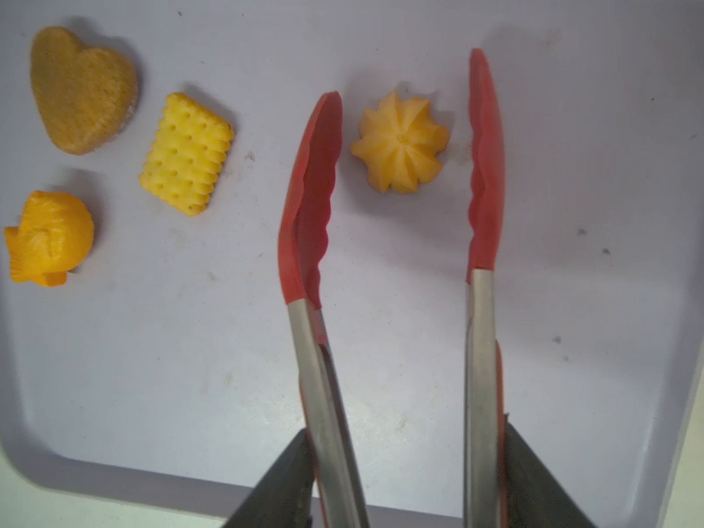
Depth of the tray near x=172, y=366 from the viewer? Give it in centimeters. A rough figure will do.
The camera is 19 cm from the tray near x=172, y=366.
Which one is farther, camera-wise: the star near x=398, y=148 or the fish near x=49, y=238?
My answer is the fish.
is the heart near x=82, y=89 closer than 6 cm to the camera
No.
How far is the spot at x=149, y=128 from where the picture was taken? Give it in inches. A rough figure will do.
7 in or so.
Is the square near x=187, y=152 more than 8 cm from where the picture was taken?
Yes.
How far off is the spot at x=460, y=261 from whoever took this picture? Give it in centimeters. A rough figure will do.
15 cm, roughly.
